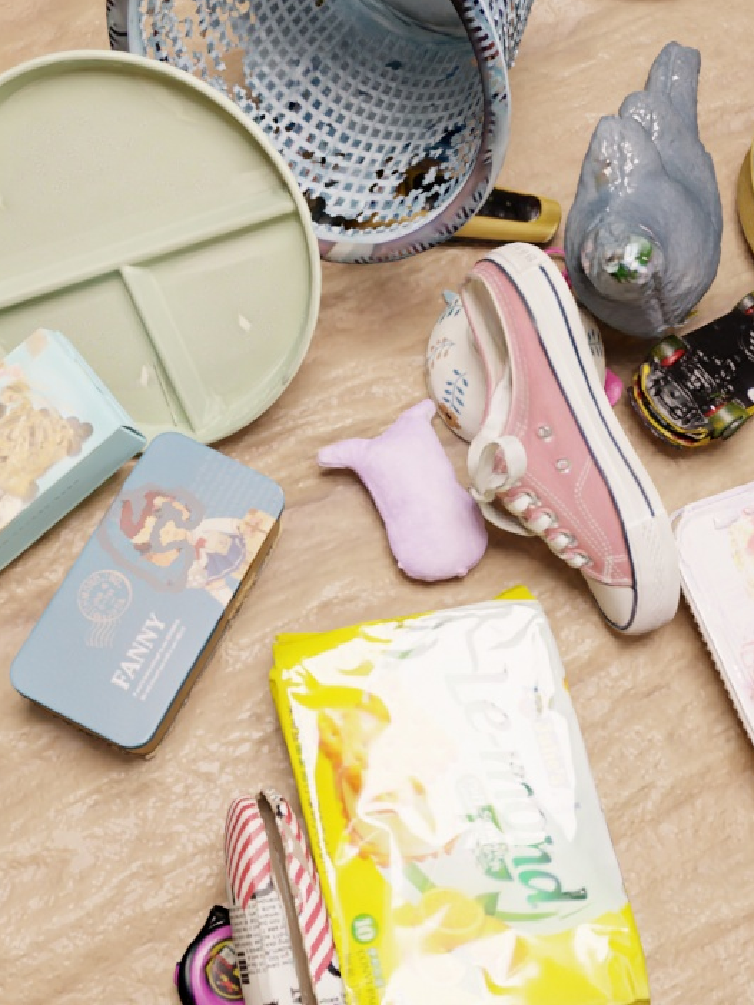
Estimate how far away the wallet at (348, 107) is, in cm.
86.5
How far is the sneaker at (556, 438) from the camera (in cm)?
73.0
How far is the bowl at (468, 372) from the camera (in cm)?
79.9
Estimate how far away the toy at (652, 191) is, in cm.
79.6
